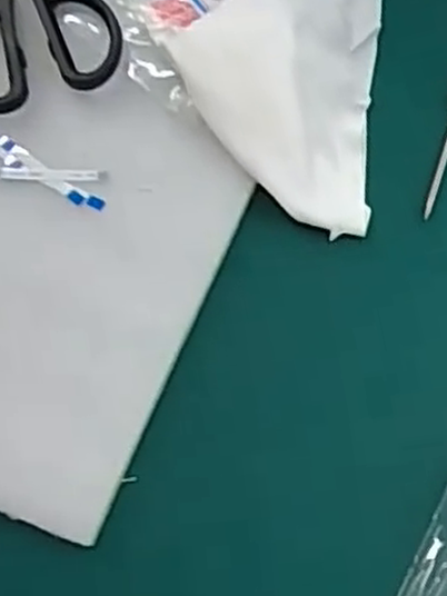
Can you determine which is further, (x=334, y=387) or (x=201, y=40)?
(x=201, y=40)

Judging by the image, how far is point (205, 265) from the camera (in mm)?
384

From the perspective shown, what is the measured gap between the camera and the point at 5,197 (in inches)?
15.89

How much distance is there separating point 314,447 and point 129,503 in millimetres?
80

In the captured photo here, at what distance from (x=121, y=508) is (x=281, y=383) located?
8.4 cm

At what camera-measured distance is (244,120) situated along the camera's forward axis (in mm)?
387

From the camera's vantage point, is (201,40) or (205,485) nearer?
(205,485)

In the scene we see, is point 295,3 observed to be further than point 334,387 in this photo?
Yes

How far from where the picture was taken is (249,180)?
38.9cm

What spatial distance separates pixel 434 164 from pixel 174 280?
132mm

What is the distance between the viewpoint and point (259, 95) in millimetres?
386

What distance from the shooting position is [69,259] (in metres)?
0.389

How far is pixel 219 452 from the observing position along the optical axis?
0.364m

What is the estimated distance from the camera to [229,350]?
14.67 inches

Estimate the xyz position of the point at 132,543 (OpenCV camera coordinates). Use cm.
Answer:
(-3.6, 10.1, 35.5)

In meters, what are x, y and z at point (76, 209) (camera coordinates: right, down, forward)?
(-0.064, -0.039, 0.398)

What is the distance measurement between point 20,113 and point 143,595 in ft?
0.724

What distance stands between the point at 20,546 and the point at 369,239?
19.7 cm

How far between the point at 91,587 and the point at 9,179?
0.183 m

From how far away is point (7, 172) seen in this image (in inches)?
15.94

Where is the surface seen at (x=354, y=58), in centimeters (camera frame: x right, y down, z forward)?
(6.3, -11.3, 40.5)
